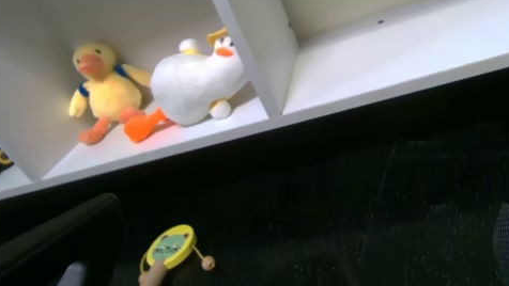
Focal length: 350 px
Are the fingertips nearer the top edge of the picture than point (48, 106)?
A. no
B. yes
A.
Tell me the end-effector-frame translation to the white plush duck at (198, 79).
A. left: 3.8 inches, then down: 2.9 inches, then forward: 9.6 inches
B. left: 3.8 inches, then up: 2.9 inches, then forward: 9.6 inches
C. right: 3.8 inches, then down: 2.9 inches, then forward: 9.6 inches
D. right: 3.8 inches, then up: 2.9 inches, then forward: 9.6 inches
A.
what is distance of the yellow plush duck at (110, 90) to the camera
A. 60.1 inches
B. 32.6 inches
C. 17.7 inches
C.
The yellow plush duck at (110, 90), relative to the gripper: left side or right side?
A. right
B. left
B.
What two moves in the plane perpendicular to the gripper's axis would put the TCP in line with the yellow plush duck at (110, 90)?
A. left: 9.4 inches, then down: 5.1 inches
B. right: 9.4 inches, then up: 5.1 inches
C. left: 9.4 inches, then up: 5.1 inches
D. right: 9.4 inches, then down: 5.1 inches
A.
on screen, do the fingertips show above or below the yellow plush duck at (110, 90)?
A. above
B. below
B.
